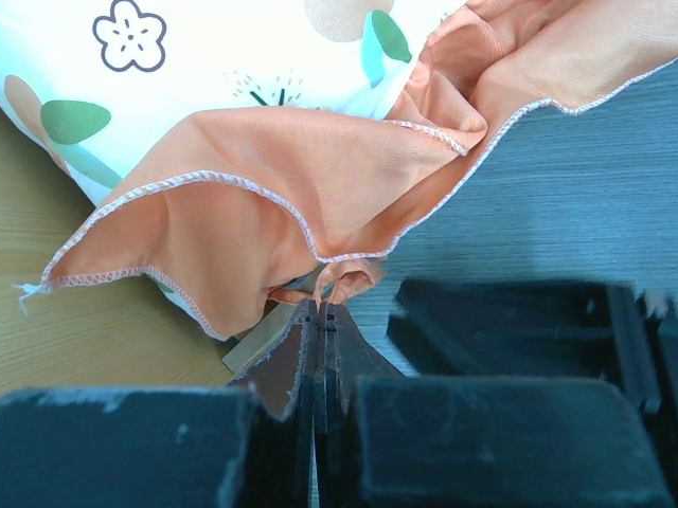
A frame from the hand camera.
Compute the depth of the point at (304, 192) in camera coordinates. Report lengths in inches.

6.3 inches

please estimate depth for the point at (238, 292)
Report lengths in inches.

7.3 inches

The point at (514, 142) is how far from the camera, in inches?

11.4 inches

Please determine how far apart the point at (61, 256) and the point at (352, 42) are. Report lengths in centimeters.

11.5 centimeters

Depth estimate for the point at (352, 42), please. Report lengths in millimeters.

157 millimeters

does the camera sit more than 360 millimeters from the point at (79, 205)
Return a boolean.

false

